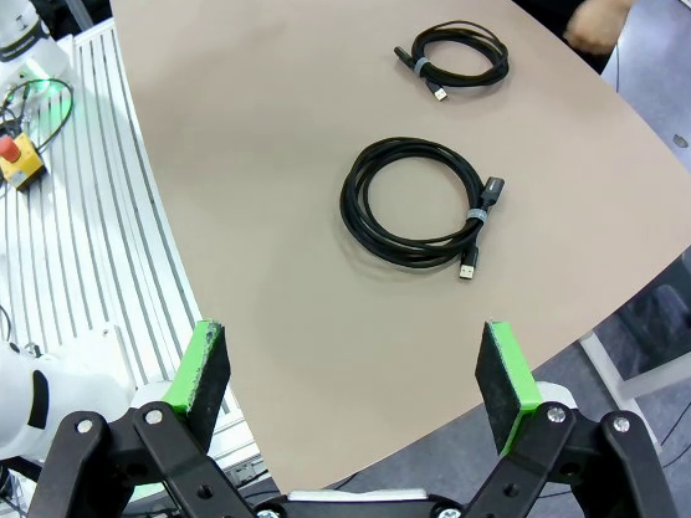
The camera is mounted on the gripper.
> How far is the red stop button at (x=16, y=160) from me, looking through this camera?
I'd estimate 64.8 centimetres.
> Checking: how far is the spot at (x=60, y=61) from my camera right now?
Around 80.8 centimetres.
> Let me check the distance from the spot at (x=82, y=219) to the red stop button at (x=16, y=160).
They're about 19.8 centimetres apart.
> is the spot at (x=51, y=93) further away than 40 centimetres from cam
yes
